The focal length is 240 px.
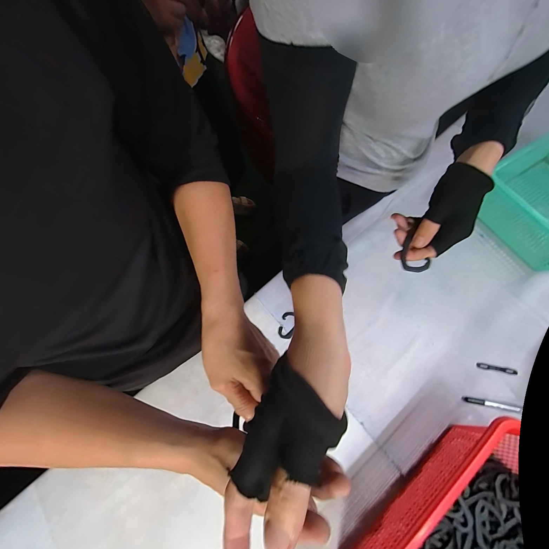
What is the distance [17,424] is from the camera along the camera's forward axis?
20.7cm

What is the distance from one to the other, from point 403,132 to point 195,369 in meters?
0.495

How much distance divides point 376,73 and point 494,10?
85 millimetres

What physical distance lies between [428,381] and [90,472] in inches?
23.18

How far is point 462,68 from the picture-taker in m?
0.207

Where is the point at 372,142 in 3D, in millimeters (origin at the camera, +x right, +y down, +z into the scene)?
(137, -184, 337)

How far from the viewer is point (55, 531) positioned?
37.7 centimetres

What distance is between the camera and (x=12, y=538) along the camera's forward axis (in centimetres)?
37.7

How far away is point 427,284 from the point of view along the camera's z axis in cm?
46.7

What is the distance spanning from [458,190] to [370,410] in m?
0.360

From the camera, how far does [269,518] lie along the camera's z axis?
0.407ft

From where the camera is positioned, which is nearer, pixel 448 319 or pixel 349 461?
pixel 349 461

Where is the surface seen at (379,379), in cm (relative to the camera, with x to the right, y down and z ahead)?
(18.5, 18.7, 42.7)

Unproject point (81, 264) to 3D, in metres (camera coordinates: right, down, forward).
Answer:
(-0.151, -0.008, 0.189)

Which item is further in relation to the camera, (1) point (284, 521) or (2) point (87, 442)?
(2) point (87, 442)

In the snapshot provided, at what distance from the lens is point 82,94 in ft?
0.448

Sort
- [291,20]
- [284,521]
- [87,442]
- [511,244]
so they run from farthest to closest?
[511,244], [87,442], [291,20], [284,521]

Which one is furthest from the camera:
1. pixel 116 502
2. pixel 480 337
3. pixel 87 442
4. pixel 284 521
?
pixel 480 337

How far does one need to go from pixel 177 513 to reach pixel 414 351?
0.473 m

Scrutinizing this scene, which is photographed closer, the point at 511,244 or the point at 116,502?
the point at 116,502

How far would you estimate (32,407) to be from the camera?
218 millimetres

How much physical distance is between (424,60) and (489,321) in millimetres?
465

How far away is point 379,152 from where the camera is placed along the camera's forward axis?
353 mm
